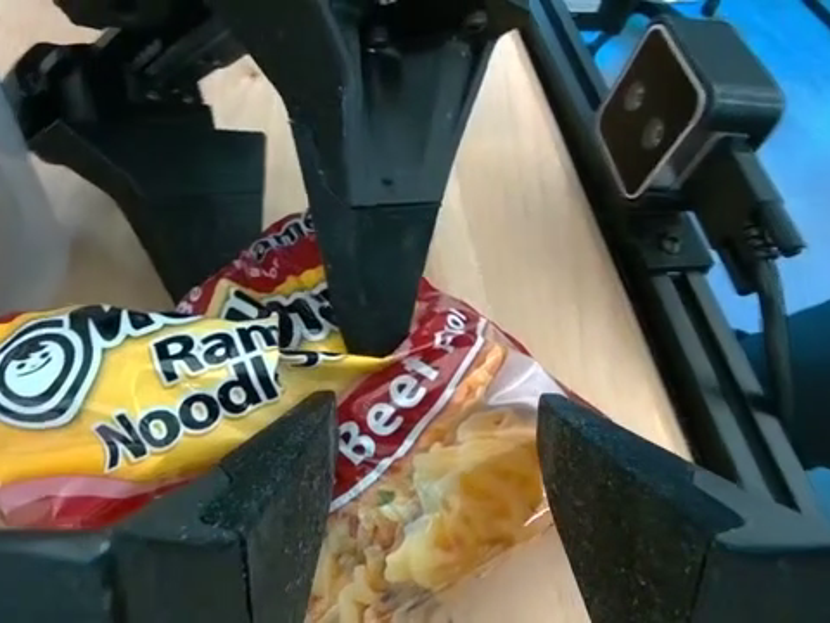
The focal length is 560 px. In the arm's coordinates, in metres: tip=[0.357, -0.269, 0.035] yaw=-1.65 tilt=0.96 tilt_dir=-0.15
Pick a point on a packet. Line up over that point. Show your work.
Packet: at (94, 400)
Where the gripper would land: (433, 414)
Offset right in the image ≈ -0.061 m
Offset up in the image ≈ -0.004 m
Image right, in the arm's axes = (cos(yaw), sin(yaw)) = (cos(-1.65), sin(-1.65)) = (-0.079, -0.997)
Image up, in the arm's axes = (-sin(yaw), cos(yaw)) = (0.997, -0.079)
Move = offset right × image right + offset up × image up = -0.061 × (-0.079, -0.997) + (-0.004) × (0.997, -0.079) = (0.001, 0.061) m
Target = tip + move = (0.357, -0.269) + (0.001, 0.061) = (0.358, -0.208) m
Length of the move = √(0.001² + 0.061²) = 0.061 m
Lined up before moving (within 0.02 m)? 0.061 ≥ 0.02, so no
